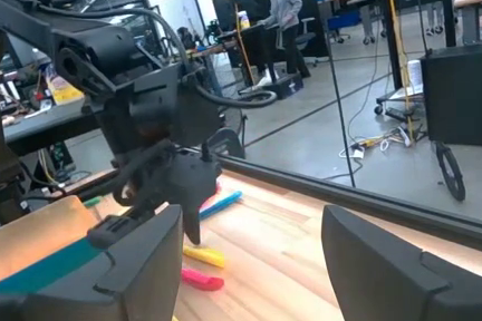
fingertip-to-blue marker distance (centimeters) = 44.2
